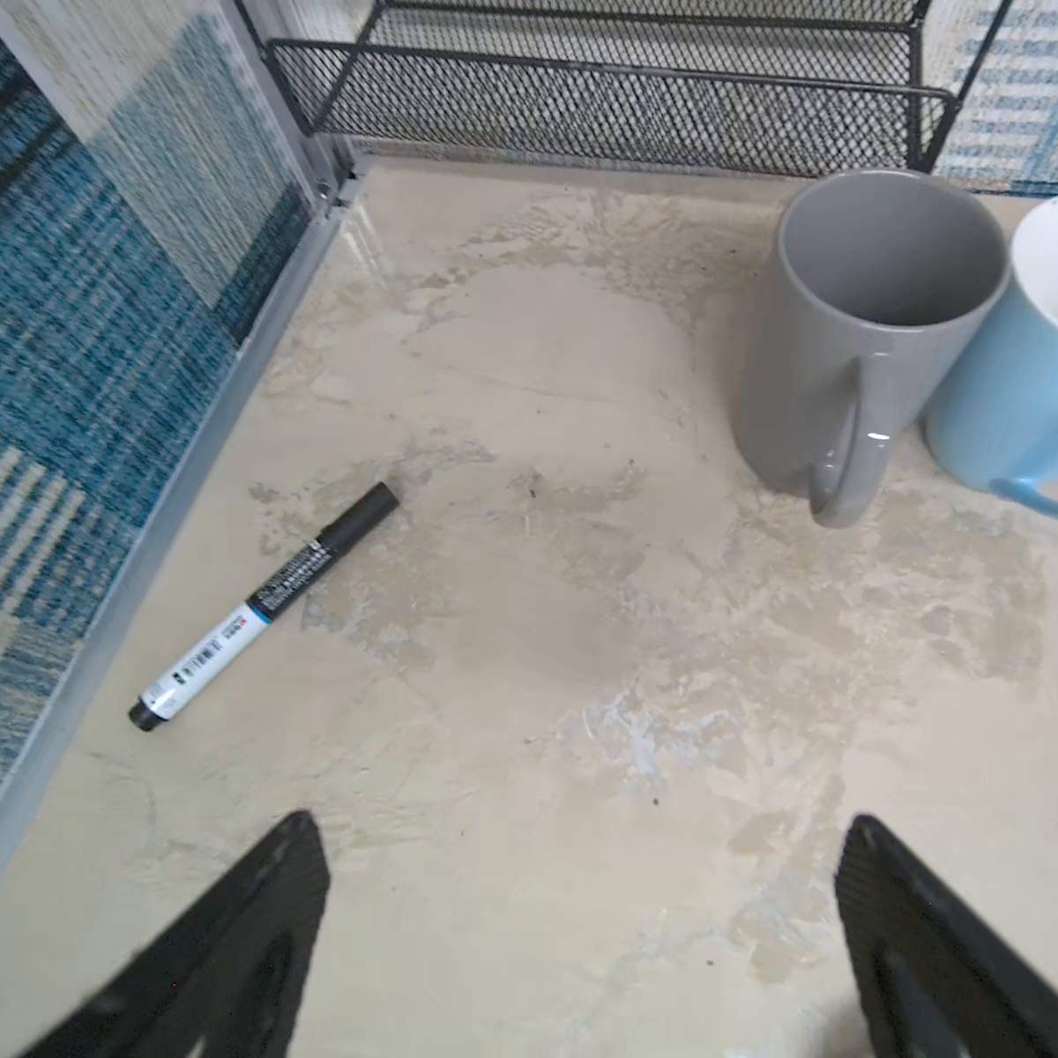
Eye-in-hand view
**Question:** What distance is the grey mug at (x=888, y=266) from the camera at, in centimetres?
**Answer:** Roughly 25.6 centimetres from the viewpoint.

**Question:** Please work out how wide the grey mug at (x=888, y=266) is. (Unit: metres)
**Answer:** About 0.074 metres across.

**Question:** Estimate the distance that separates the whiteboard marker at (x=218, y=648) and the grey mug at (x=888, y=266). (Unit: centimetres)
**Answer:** I get 33.8 centimetres.

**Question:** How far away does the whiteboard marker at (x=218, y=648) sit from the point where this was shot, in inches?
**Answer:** That's 10.7 inches.

